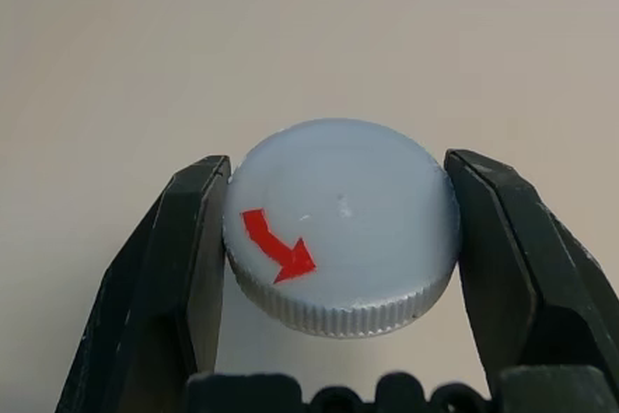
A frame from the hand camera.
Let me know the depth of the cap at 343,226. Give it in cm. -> It's 11 cm away.
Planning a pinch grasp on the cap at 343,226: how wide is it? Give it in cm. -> It measures about 5 cm.
